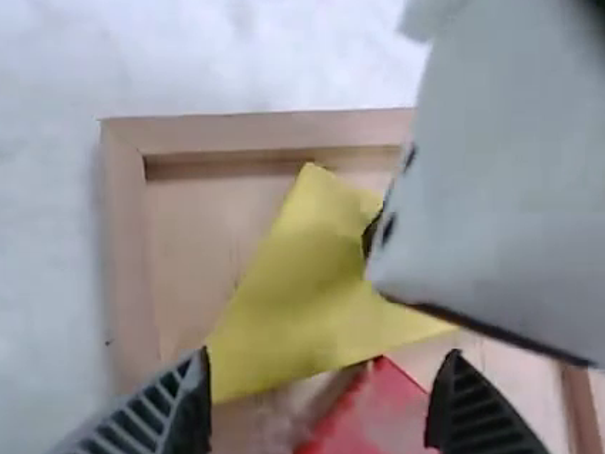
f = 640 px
The camera sees pixel [291, 330] at a depth of 15.5 centimeters.
Looking through the camera, pixel [123, 227] is about 15.2 centimeters away.
Pixel [2, 301] lies at roughly 14.3 centimeters from the camera.
Looking through the camera, pixel [177, 322] is about 15.0 centimeters away.
